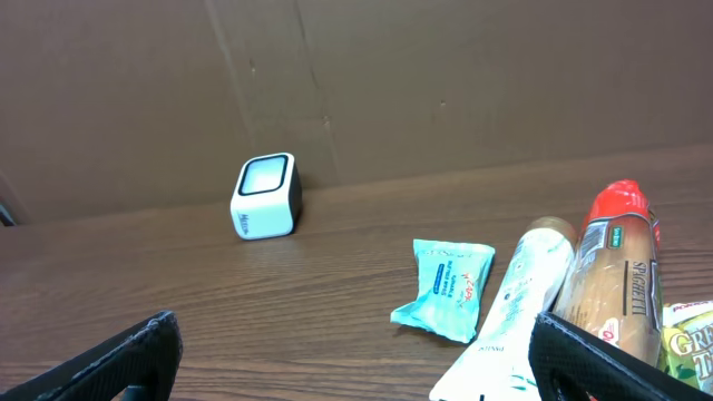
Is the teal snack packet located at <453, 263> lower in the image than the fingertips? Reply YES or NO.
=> NO
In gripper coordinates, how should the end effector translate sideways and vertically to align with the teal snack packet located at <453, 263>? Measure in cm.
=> right by 9.6 cm and down by 13.1 cm
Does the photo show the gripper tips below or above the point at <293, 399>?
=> above
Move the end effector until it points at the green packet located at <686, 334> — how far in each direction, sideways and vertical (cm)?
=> right by 20.9 cm and down by 10.0 cm
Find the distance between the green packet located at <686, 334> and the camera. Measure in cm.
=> 22.5 cm
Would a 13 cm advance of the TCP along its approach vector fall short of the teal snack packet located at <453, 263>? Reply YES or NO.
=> YES
